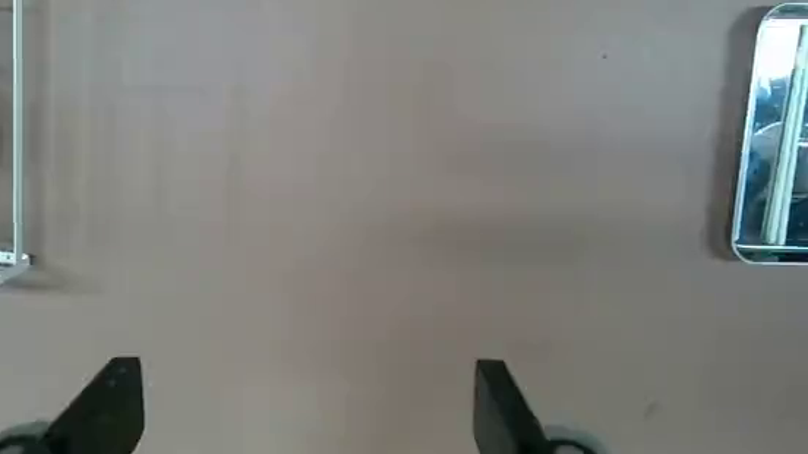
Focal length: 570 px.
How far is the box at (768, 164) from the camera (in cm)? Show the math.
True size: about 26.0 cm
Edge pixels: (768, 10), (768, 262)
Apparent size = 262 - 10 = 252 px
Depth = focal length * true size / apparent size = 570 * 26.0 / 252 = 58.8 cm
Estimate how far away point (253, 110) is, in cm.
59.5
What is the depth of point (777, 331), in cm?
61.7
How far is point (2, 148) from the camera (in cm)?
60.8
